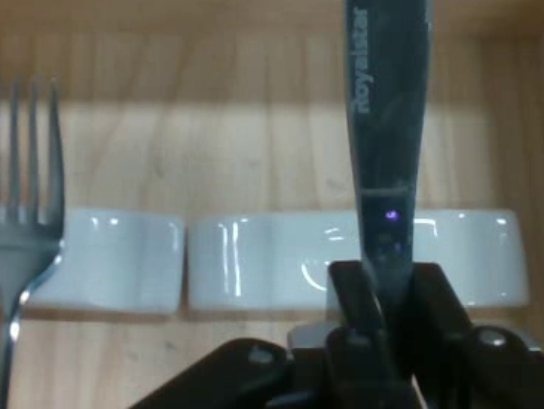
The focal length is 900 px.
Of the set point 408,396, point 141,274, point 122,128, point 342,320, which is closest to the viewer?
point 408,396

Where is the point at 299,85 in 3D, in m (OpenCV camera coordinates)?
(0.010, -0.044, 0.332)

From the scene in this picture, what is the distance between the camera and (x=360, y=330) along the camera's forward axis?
0.476 ft

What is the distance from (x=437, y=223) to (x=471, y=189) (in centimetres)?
2.5

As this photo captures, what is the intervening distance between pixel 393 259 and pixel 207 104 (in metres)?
0.165

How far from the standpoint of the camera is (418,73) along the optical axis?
0.167m

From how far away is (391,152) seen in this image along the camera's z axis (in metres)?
0.171

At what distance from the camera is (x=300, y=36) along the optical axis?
33.6 cm

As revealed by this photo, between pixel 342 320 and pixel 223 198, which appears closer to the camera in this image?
pixel 342 320

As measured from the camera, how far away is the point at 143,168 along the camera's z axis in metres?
0.317

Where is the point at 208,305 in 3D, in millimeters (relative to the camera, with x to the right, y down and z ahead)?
(-21, 33, 299)

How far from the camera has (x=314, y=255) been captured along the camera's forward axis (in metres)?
0.303

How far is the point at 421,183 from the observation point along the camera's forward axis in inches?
12.80

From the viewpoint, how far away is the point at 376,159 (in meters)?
0.172

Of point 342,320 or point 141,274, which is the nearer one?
point 342,320

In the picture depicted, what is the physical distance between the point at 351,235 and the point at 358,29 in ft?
0.479

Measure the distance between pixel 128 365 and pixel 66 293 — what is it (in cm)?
3.2

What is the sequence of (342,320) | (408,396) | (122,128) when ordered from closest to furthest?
1. (408,396)
2. (342,320)
3. (122,128)

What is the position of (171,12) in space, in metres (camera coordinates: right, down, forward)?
(-0.036, -0.068, 0.315)

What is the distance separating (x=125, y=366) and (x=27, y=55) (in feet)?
0.388

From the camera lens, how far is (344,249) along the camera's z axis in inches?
11.97

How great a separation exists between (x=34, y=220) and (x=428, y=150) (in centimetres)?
14.2

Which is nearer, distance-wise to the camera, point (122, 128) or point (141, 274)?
point (141, 274)
